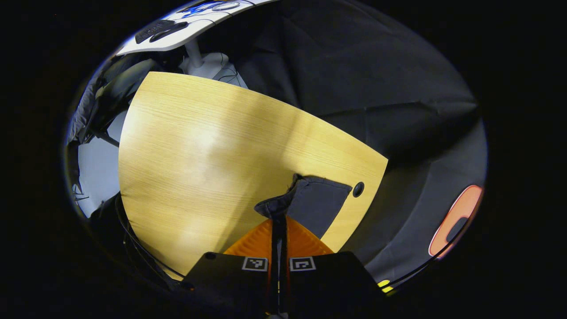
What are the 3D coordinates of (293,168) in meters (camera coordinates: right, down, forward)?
(0.025, 0.018, 0.304)

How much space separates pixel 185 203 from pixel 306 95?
0.779 m

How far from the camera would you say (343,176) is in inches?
14.24

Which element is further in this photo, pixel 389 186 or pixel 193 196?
pixel 389 186

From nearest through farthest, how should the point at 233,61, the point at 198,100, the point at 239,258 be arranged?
the point at 239,258 → the point at 198,100 → the point at 233,61

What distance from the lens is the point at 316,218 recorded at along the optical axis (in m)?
0.362

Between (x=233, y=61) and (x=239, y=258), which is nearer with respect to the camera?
(x=239, y=258)

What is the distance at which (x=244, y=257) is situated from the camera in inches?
2.55

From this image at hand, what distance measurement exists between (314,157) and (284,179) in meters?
0.087

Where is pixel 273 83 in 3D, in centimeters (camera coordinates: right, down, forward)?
(-5.6, -55.6, 77.5)

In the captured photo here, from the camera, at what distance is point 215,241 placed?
0.286m

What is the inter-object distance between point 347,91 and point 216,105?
1.807 feet

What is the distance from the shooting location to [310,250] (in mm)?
80

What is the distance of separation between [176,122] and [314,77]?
635 millimetres

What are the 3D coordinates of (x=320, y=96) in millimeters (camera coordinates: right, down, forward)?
(196, -384, 649)

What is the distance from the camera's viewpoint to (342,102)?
58.5 centimetres

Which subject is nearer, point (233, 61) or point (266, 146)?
point (266, 146)

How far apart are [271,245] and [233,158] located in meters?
0.204

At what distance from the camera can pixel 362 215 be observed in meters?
0.462

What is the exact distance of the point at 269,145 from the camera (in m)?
0.276

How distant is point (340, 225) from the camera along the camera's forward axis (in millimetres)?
422

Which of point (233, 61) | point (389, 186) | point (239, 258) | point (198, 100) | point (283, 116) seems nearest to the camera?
point (239, 258)

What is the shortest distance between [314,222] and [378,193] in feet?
1.013
